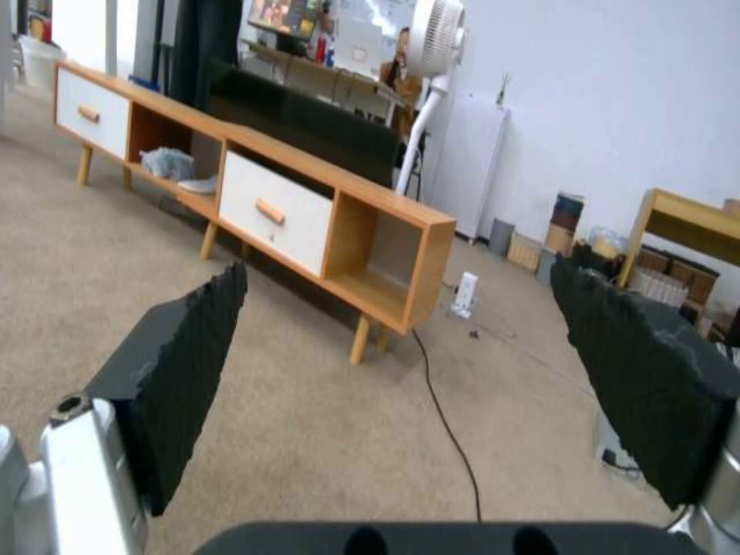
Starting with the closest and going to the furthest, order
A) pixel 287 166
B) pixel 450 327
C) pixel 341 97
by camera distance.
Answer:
1. pixel 287 166
2. pixel 450 327
3. pixel 341 97

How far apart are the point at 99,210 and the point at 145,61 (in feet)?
8.06

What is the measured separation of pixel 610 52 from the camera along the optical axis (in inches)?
131.48

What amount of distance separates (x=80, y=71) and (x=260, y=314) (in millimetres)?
1177

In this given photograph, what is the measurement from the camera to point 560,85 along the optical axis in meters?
3.53

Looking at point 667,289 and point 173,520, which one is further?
point 667,289

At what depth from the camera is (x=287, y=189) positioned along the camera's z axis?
1209 mm

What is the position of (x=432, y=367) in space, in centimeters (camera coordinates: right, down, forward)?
(21.7, 22.7, 131.8)

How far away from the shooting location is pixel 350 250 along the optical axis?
4.171ft

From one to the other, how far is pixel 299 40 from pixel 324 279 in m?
1.99

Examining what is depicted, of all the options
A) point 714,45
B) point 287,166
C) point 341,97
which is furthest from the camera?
point 714,45

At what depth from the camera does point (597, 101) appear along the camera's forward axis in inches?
135.28

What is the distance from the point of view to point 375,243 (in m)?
1.40

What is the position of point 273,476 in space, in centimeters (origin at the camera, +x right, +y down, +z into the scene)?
(-19.1, 28.6, 72.9)

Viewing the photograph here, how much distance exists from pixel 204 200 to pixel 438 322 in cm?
104.1

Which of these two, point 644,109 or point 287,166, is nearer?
point 287,166

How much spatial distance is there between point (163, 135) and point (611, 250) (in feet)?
9.95

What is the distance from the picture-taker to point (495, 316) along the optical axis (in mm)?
2023

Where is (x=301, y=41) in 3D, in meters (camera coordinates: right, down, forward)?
(-0.495, -1.272, 2.632)

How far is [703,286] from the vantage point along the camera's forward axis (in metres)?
3.00

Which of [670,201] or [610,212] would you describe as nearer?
[670,201]

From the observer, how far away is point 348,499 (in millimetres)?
745

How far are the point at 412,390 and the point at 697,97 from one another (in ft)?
11.81
